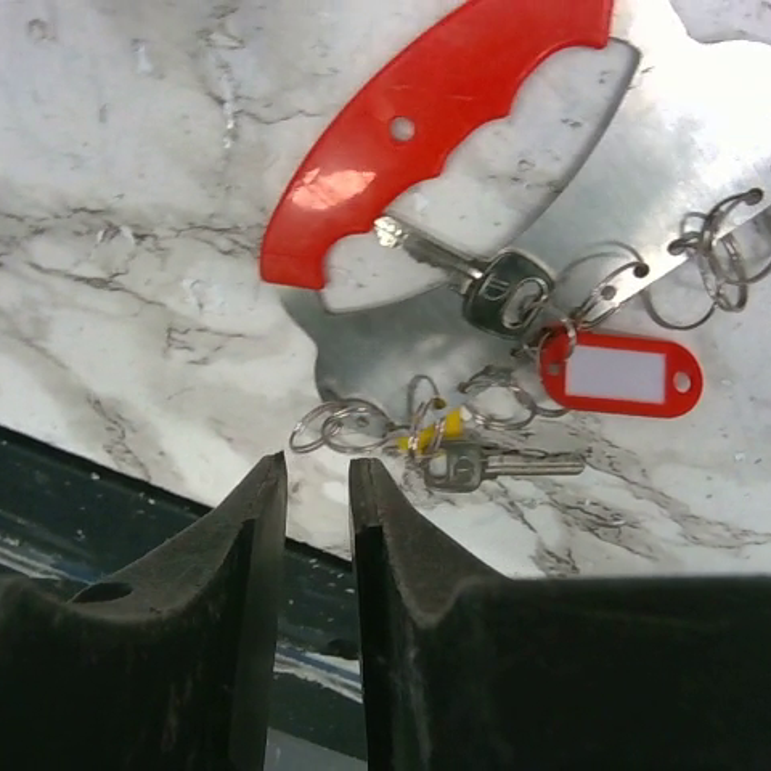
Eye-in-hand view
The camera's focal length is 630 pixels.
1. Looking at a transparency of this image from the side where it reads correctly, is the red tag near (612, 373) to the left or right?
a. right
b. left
a. right
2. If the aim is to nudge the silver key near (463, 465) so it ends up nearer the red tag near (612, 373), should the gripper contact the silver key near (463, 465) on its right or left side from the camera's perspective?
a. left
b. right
a. left
